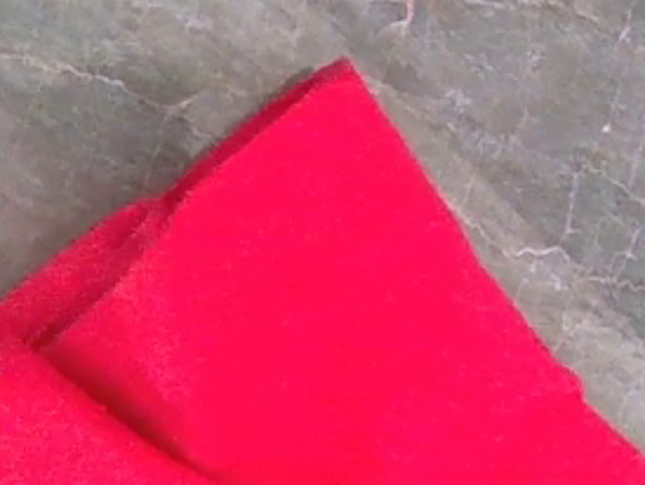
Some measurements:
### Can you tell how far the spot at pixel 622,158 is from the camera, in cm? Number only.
19.8

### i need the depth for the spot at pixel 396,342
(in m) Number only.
0.185

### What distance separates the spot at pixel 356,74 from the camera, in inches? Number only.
7.1

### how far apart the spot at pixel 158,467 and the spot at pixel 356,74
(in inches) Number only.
3.3

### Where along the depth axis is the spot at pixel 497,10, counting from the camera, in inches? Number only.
7.4

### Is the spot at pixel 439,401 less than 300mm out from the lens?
Yes

